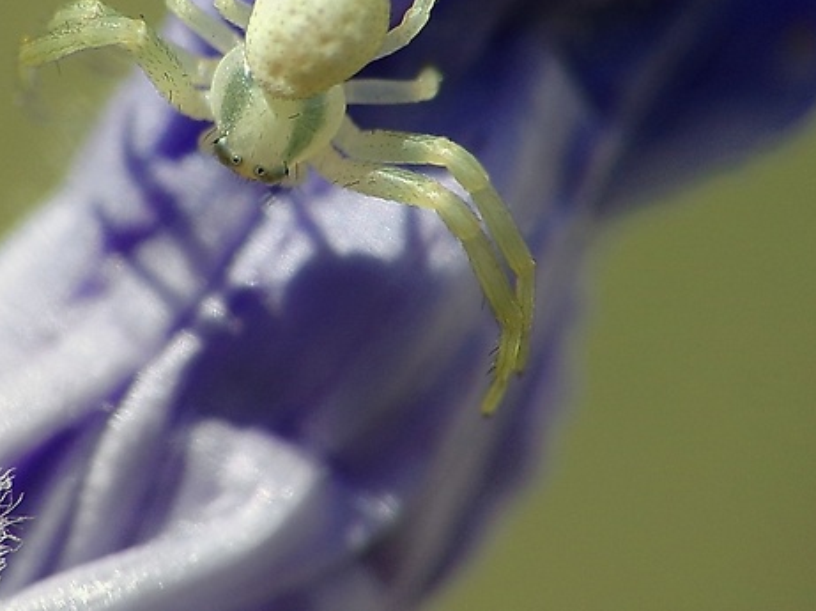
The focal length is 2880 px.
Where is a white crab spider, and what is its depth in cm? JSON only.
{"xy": [312, 100], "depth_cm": 6.3}
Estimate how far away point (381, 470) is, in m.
0.057
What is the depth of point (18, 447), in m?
0.056
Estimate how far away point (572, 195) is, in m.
0.060
